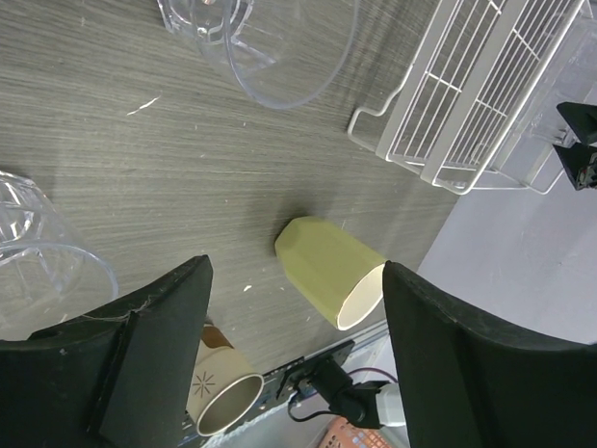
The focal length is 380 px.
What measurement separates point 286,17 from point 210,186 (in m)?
0.142

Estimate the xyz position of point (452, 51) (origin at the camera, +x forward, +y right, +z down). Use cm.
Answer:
(44.7, 18.5, -20.8)

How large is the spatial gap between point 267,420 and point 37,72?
2.181 feet

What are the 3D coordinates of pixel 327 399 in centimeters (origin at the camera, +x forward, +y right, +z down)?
(67.3, 5.3, 31.5)

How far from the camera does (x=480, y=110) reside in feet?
1.916

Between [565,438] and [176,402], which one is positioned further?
[176,402]

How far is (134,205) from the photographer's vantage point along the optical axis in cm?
27.5

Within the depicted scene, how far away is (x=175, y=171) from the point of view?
28.2cm

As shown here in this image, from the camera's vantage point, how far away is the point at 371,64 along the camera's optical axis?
1.197 feet

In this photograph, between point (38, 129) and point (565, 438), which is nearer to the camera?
point (565, 438)

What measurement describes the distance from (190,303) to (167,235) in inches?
7.99

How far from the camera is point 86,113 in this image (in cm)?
22.0

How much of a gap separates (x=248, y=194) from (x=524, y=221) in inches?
24.87

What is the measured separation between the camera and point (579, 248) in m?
0.683

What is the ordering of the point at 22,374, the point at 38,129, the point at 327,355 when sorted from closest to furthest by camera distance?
the point at 22,374 < the point at 38,129 < the point at 327,355

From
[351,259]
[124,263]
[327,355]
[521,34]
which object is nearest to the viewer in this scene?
[124,263]

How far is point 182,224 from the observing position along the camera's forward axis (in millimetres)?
314

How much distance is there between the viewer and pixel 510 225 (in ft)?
2.481

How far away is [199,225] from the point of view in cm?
32.8

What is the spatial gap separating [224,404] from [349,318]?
0.525ft

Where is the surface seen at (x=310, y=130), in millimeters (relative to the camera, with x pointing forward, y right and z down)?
(357, 11, -89)

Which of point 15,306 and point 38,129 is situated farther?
point 15,306

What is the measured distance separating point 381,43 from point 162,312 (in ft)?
1.142
